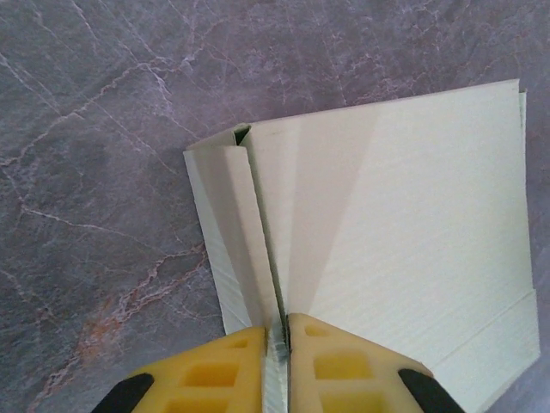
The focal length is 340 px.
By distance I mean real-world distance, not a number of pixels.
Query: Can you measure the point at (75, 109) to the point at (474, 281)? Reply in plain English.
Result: Taking depth into account, the point at (75, 109) and the point at (474, 281) are 15.9 cm apart.
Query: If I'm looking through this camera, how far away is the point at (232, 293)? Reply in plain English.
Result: The camera is separated from the point at (232, 293) by 11.1 cm.
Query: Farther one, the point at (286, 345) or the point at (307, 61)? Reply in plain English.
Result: Between the point at (286, 345) and the point at (307, 61), the more distant from the lens is the point at (307, 61).
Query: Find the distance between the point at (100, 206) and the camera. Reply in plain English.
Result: The distance from the camera to the point at (100, 206) is 10.3 cm.
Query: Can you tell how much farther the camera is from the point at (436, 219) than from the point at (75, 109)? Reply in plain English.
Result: The front-to-back separation from the point at (75, 109) back to the point at (436, 219) is 2.6 cm.
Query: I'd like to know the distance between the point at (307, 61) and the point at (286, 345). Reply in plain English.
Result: The distance separating the point at (307, 61) and the point at (286, 345) is roughly 10.9 cm.
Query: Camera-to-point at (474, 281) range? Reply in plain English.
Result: The depth of the point at (474, 281) is 13.9 cm.
